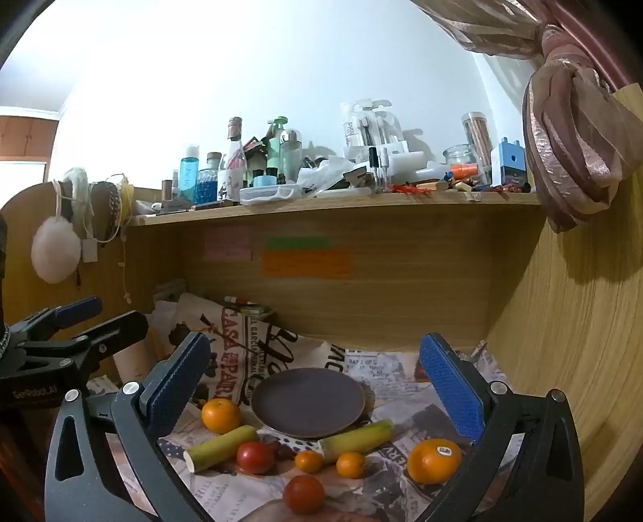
Distance of pixel (313, 454) from the lens?
Answer:
Around 10 inches.
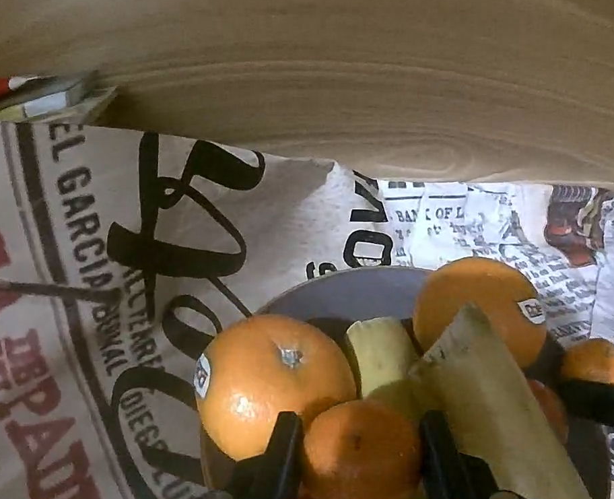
Distance of pixel (328, 254) from the lens?
Answer:
Around 10 inches.
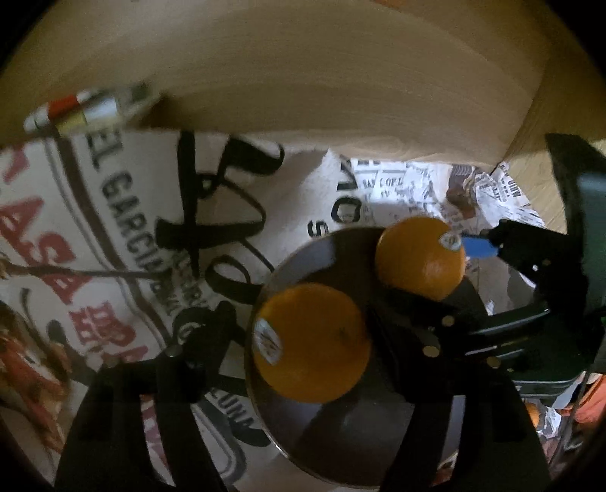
Distance of pixel (464, 198) from the lens?
Answer:
Around 11 inches.
